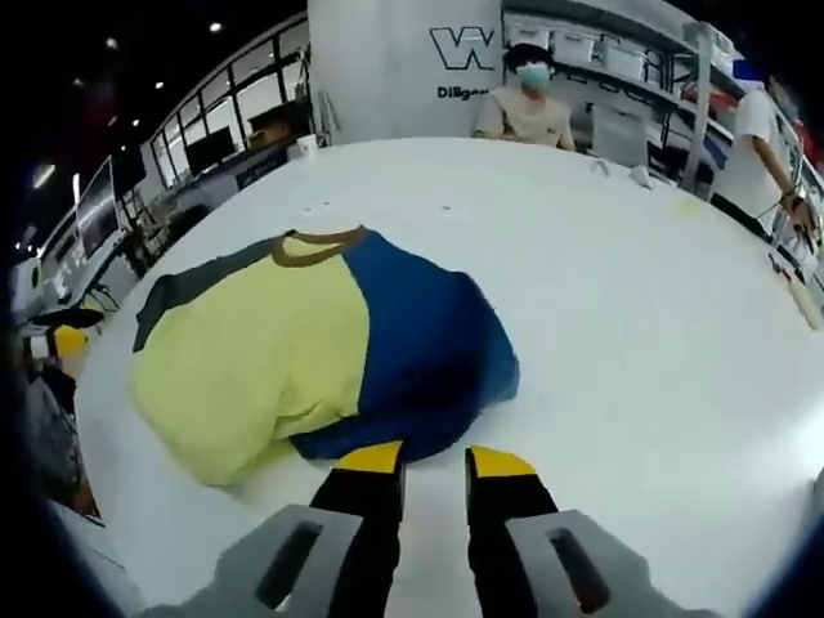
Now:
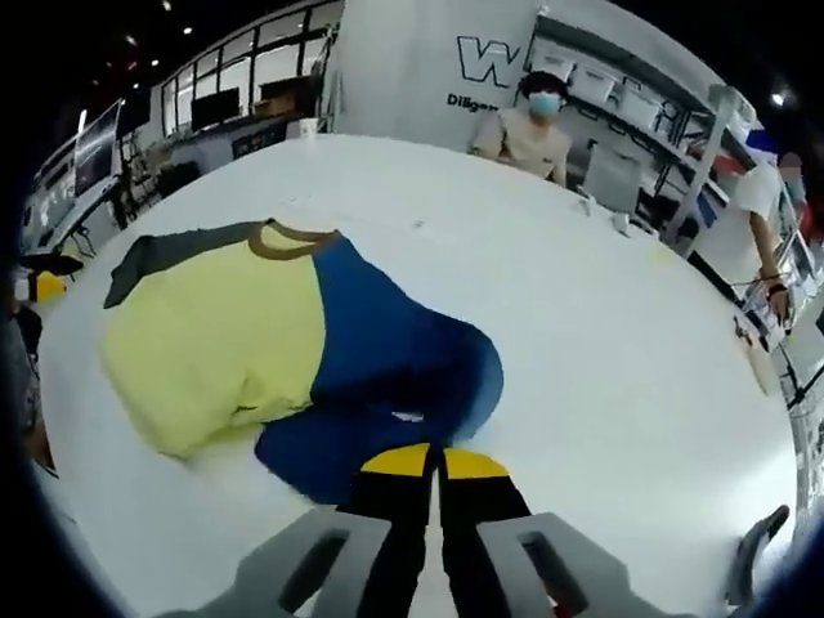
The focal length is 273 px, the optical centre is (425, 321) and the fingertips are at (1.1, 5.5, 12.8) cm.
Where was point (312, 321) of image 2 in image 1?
[353, 314]
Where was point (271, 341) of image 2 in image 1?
[312, 345]
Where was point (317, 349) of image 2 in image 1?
[365, 342]
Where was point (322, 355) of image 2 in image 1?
[372, 348]
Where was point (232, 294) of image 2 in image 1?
[263, 307]
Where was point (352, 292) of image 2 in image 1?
[390, 279]
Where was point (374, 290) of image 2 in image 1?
[411, 273]
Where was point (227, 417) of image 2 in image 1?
[270, 433]
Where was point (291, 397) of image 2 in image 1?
[338, 400]
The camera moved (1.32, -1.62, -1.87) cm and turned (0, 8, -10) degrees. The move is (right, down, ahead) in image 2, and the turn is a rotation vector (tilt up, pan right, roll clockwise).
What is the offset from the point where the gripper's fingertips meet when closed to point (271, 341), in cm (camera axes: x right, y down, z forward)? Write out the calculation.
In image 1: (312, 345)
Lens distortion: too large to triangulate
Depth ≈ 20.4 cm
Right of the camera ≈ -13.1 cm
Down from the camera ≈ 1.7 cm
From the fingertips = (right, down, depth) − fingertips = (-13.1, 1.7, 20.4) − (1.1, 5.5, 12.8) = (-14.2, -3.8, 7.6) cm
Between the fingers? no
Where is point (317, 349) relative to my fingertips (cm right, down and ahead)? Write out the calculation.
In image 1: (365, 342)
Lens distortion: small
Without the rotation = (365, 342) rotated by (0, -8, 10) degrees = (321, 328)
Shift in y = 328 − 349 = -21 px
Pixels from centre = 328 − 321 = 7 px
Depth = (focal length × move down − pixels from centre × move ahead) / shift = (273 × (-1.62) − 7 × (-1.87)) / (-21) = (-442.26 − (-13.09)) / (-21) = -429.17 / (-21) = 20.4 cm
Right of the camera ≈ -8.6 cm
Down from the camera ≈ 2.2 cm
From the fingertips = (right, down, depth) − fingertips = (-8.6, 2.2, 20.4) − (1.1, 5.5, 12.8) = (-9.7, -3.3, 7.6) cm
Between the fingers? no
